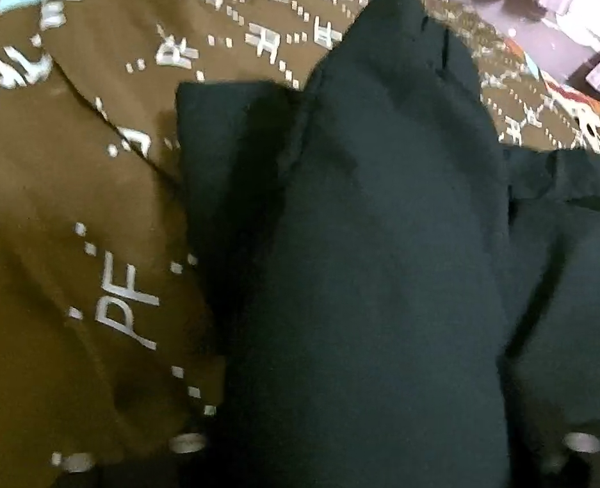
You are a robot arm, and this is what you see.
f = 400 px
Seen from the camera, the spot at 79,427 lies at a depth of 5 inches.
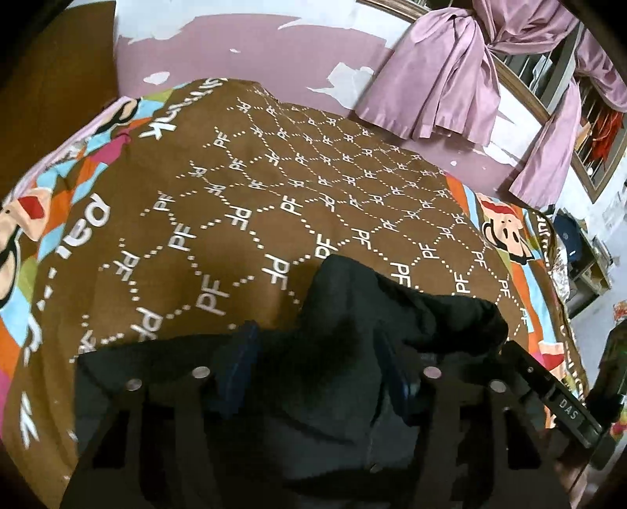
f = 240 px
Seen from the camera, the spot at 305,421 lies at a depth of 5 inches.
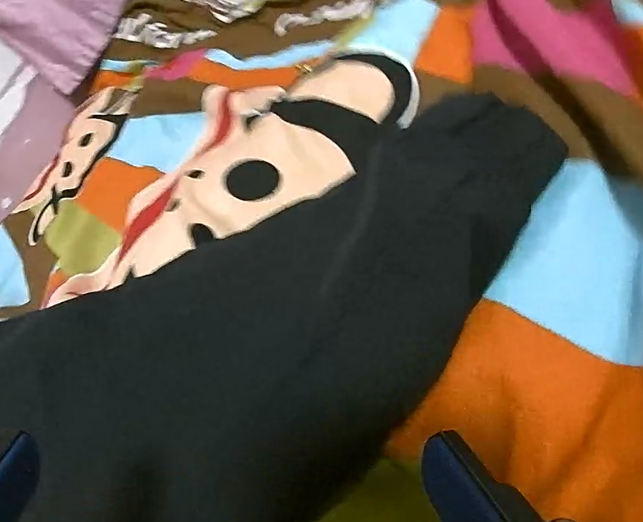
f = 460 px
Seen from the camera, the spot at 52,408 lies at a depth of 7 inches.
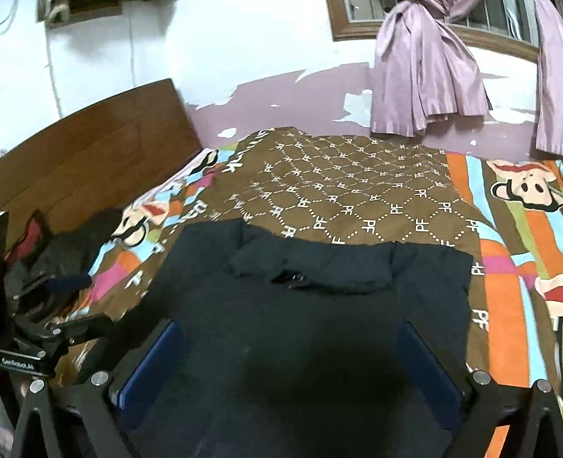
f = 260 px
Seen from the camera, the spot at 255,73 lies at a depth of 42 inches.
